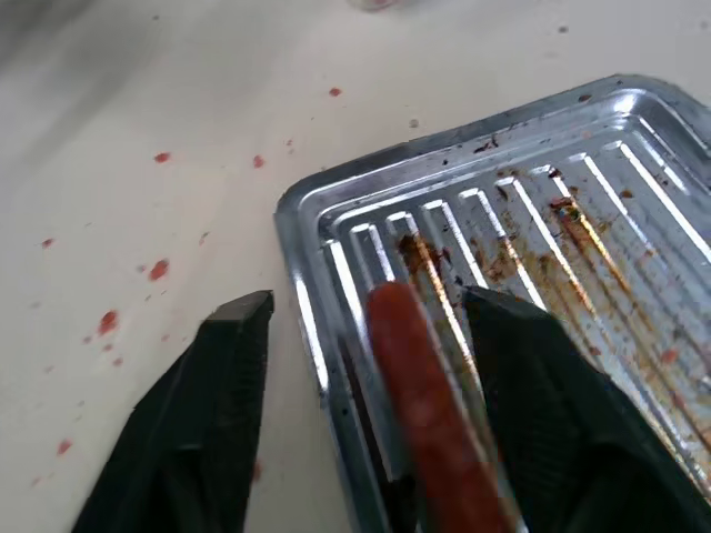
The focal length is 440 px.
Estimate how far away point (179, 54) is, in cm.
22.5
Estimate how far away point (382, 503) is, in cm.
10.7
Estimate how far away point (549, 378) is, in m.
0.07
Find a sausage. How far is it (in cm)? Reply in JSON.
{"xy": [460, 493], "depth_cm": 9.7}
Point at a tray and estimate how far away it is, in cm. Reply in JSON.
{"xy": [567, 202], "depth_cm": 14.7}
